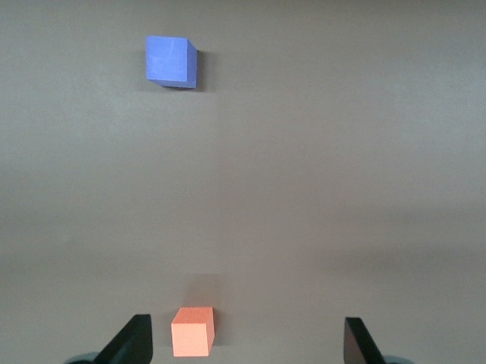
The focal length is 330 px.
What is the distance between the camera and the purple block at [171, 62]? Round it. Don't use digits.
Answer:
Forty-seven centimetres
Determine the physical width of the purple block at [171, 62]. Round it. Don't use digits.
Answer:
Eight centimetres
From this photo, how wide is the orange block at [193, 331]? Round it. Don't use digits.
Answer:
Eight centimetres
